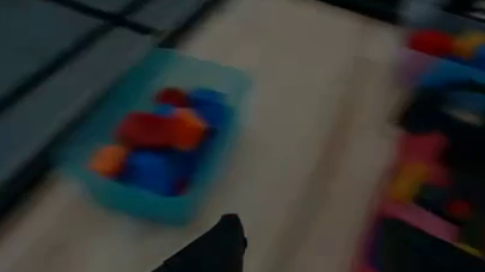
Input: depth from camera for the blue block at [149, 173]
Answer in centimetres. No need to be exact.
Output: about 37 centimetres
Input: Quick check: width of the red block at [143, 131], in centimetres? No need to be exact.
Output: about 4 centimetres
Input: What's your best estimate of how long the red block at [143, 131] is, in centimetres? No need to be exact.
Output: about 6 centimetres
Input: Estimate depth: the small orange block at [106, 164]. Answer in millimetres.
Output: about 377 millimetres
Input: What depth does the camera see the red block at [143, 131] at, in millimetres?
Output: about 390 millimetres
